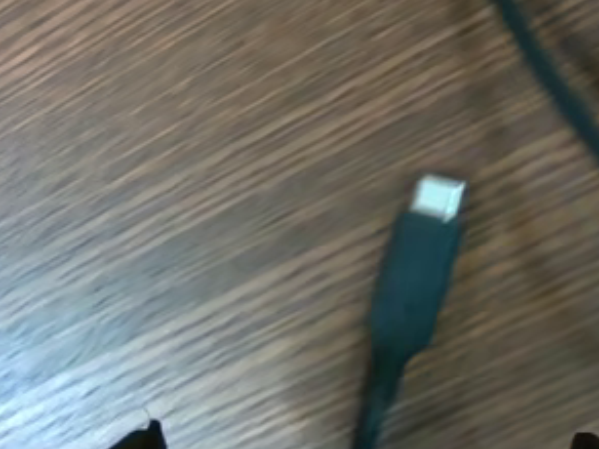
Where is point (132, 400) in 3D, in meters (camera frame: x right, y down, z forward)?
(-0.033, 0.035, 0.137)

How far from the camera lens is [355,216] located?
0.13m

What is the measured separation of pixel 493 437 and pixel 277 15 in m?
0.09

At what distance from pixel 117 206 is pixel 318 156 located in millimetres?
42

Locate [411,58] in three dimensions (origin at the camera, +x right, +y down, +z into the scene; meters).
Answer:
(0.022, -0.032, 0.126)

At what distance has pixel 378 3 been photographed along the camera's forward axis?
0.13 m

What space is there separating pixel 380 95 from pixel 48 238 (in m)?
0.07

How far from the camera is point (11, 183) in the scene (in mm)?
144

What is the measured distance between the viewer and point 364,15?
129 mm

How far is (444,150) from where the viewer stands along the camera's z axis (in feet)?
0.41

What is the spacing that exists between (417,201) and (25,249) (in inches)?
3.20

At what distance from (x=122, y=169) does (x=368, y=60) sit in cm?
5.4

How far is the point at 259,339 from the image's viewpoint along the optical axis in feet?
0.43

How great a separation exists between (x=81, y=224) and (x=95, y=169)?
1.2cm

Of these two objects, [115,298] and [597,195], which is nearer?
[597,195]

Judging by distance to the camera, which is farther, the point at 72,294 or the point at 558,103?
the point at 72,294

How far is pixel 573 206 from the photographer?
11.8cm

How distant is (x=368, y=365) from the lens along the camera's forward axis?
0.415ft

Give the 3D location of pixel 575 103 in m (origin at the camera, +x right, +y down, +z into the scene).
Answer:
(0.051, -0.022, 0.119)

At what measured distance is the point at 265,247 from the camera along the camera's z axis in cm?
13.2

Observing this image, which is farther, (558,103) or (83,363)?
(83,363)
